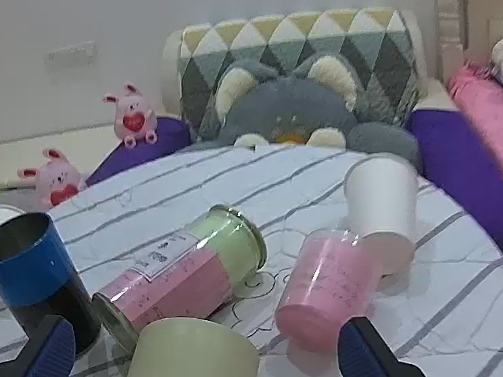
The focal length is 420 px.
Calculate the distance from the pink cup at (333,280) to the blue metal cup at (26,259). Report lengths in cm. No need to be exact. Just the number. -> 21
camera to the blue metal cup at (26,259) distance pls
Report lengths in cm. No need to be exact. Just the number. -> 27
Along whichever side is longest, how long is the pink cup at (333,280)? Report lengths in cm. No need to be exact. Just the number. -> 9
